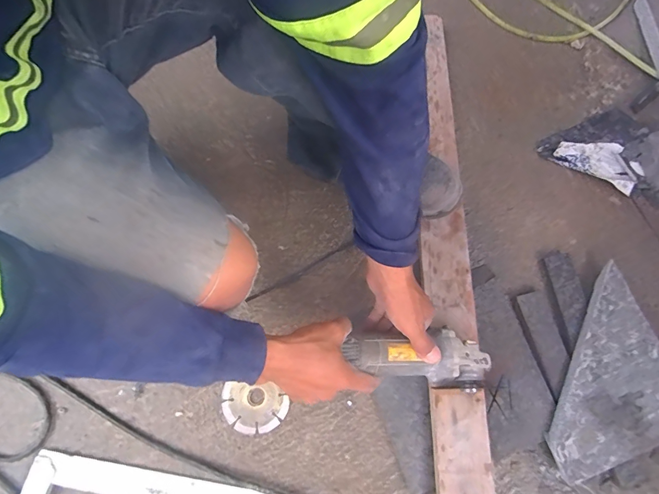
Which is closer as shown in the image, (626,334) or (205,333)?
(205,333)

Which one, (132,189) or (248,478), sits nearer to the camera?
(132,189)

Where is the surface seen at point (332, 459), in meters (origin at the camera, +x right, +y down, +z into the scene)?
(0.007, 0.331, 0.575)

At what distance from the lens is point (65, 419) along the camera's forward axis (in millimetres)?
609

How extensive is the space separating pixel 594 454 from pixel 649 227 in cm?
41.0

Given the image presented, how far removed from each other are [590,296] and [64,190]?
2.395ft

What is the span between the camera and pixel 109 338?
329 mm

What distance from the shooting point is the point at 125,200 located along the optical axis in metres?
0.373

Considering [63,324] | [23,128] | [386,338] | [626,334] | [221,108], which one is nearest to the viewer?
[63,324]

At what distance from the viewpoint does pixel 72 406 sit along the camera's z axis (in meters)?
0.615

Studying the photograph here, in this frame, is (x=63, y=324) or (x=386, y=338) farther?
(x=386, y=338)

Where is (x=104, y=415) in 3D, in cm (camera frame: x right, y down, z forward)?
(-35.2, 26.6, 60.6)

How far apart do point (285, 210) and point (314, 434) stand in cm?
37.9

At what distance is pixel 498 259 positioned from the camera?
64.7 cm

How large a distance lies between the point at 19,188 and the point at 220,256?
183mm

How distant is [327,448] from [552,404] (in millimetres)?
357

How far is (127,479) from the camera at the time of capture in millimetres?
580

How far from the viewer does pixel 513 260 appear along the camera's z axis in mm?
641

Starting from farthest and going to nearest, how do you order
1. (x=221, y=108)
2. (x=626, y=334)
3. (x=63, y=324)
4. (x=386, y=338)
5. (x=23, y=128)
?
(x=221, y=108), (x=626, y=334), (x=386, y=338), (x=23, y=128), (x=63, y=324)

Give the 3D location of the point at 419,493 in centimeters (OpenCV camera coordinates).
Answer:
(13.6, 36.9, 54.6)

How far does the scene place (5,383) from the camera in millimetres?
628

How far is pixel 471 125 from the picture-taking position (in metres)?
0.712

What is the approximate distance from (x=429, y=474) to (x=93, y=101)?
2.110ft
